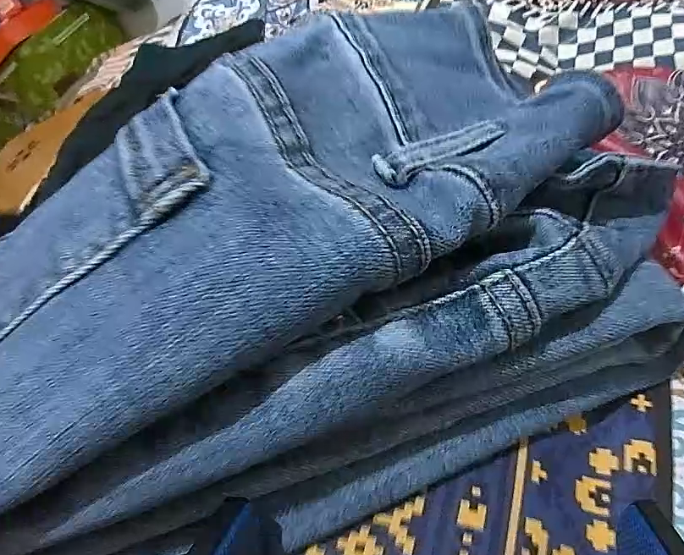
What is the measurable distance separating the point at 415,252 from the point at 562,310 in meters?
0.044

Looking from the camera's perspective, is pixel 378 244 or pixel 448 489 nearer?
pixel 378 244

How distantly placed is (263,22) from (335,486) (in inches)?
22.39

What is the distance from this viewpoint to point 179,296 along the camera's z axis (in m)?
0.102

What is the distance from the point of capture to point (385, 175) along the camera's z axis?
0.118 m

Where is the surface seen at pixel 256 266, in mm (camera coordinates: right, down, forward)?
(-17, -2, 102)

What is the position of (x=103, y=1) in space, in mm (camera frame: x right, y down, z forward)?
(-798, -919, 1409)

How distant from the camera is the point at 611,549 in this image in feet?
0.366

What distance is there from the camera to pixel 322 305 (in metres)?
0.102

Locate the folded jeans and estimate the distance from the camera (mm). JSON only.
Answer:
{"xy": [250, 288], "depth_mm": 100}

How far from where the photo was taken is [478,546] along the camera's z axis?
112 millimetres

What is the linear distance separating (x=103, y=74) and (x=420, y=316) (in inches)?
43.05

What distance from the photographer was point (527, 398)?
0.435 feet

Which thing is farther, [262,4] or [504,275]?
[262,4]

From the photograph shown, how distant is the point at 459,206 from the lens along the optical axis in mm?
110

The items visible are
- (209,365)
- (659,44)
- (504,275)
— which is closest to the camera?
(209,365)

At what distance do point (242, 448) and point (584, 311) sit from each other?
0.094 meters

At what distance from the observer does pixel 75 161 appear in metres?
0.447
